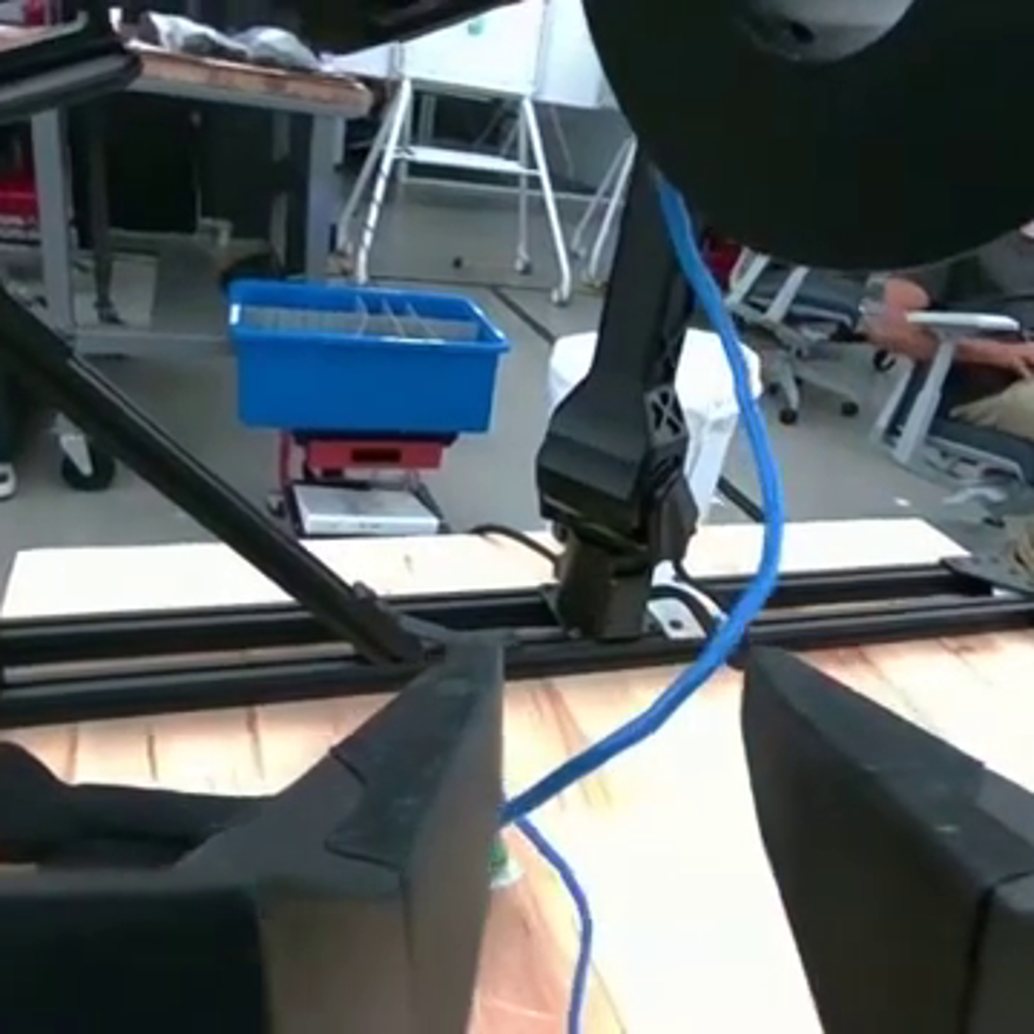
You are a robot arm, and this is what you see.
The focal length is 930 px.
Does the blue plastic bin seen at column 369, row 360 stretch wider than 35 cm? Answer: Yes
